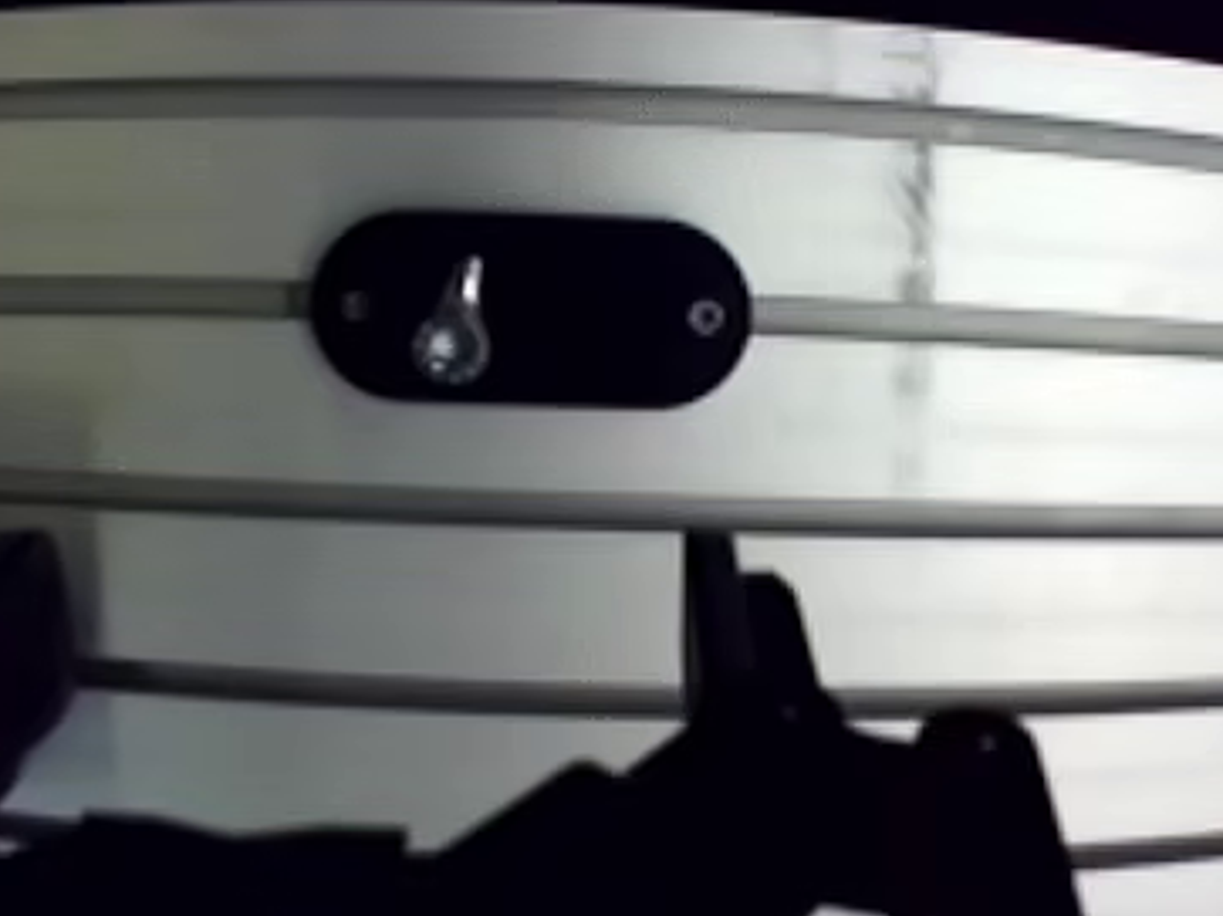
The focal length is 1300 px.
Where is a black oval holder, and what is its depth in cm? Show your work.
Position in the image: (616, 302)
Edges: (308, 302), (747, 317)
Apparent size = √((747 - 308)² + (317 - 302)²) = 439 px
Physical size ≈ 10.4 cm
Depth = focal length × physical size / apparent size = 1300 × 10.4 / 439 = 30.8 cm
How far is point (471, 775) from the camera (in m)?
0.332
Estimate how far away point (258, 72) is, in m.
0.303
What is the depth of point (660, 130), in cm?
30.7
